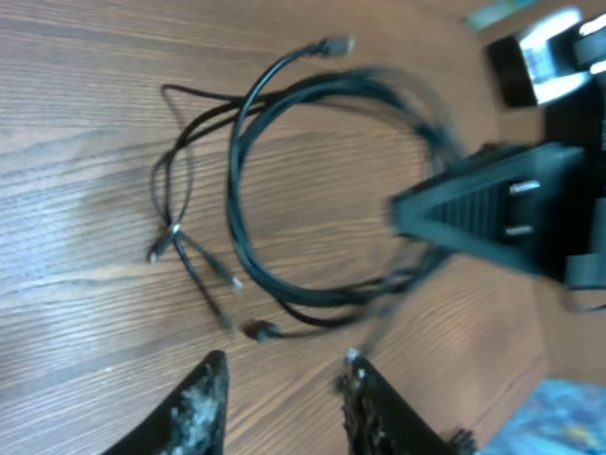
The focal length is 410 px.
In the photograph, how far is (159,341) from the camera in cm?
36.5

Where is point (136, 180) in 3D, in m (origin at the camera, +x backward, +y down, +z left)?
(-0.373, -0.044, 0.153)

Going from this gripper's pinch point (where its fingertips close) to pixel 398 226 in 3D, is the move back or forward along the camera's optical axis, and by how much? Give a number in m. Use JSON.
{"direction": "forward", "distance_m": 0.123}

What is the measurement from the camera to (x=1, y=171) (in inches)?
11.98

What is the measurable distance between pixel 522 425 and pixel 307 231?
88.1 centimetres

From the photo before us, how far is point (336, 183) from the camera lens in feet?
1.807

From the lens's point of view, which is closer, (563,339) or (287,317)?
(287,317)

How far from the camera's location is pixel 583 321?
874 mm

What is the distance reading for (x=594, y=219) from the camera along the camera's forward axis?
19.4 centimetres

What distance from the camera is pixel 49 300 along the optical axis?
0.313 meters

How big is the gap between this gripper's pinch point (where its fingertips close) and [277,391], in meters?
0.375

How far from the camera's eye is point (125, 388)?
13.41 inches

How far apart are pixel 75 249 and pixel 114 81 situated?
15.9cm

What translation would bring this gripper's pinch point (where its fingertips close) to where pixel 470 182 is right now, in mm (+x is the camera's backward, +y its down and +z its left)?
(-115, -57, -88)

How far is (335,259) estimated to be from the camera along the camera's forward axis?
1.732 ft

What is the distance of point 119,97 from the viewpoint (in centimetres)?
37.2

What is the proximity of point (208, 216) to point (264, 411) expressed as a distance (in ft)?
0.692

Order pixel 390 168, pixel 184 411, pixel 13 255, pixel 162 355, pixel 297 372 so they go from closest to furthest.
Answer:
pixel 184 411, pixel 13 255, pixel 162 355, pixel 297 372, pixel 390 168

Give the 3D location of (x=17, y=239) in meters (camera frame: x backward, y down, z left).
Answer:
(-0.304, 0.009, 0.218)

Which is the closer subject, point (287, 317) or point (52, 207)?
point (52, 207)

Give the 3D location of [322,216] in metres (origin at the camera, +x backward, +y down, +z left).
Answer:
(-0.525, -0.014, -0.025)

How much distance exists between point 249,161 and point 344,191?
15.3 centimetres

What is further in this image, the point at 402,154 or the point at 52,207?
the point at 402,154

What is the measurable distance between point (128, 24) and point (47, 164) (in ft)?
0.533

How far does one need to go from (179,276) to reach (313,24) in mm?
398

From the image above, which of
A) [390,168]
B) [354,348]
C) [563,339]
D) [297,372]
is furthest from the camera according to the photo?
[563,339]

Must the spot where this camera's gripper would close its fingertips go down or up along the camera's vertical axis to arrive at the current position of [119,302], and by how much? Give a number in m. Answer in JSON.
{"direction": "down", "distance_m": 0.031}
